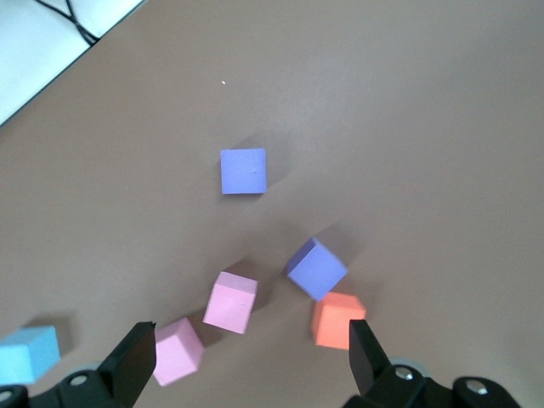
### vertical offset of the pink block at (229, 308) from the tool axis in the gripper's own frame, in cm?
Down by 12.2cm.

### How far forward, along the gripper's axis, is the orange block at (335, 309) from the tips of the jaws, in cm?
About 29.2cm.

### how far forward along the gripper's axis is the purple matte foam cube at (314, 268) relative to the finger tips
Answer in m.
About 0.293m.

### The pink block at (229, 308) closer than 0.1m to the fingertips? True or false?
False.

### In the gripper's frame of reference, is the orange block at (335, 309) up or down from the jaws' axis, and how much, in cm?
Down by 12.4cm.

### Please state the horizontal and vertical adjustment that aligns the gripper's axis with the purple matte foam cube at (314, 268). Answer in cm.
Right by 7.1cm; down by 6.3cm.

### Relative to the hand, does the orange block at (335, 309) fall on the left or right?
Right.

